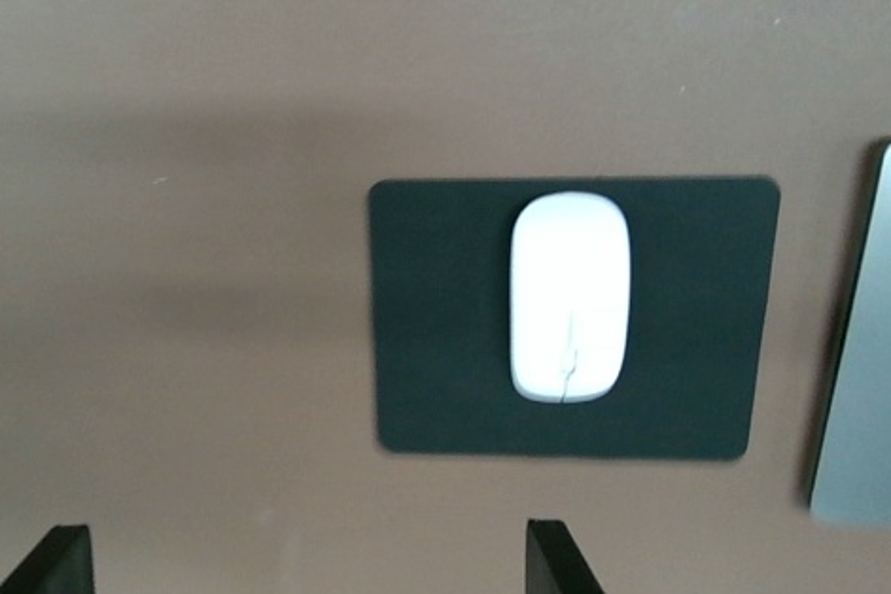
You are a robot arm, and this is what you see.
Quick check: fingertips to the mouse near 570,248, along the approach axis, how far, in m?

0.212 metres ahead.

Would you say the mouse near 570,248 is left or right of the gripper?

right

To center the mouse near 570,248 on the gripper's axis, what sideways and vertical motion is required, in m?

The gripper should go 0.116 metres to the right and 0.049 metres up.

